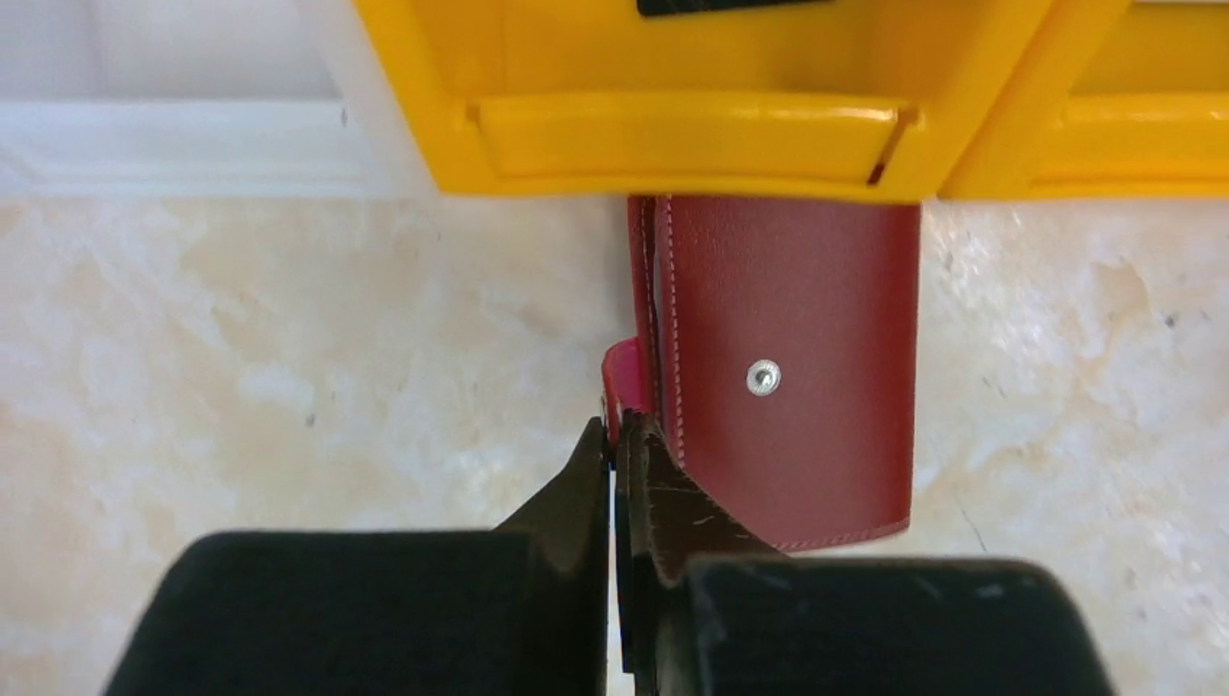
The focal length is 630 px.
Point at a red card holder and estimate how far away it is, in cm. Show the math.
Position in the image: (774, 283)
Edges: (639, 370), (913, 378)
Apparent size = √((913 - 639)² + (378 - 370)²) = 274 px
Actual size ≈ 7.7 cm
Distance = focal length × actual size / apparent size = 630 × 7.7 / 274 = 17.7 cm
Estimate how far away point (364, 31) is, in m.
0.114
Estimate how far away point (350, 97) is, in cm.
12.7
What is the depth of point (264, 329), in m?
0.198
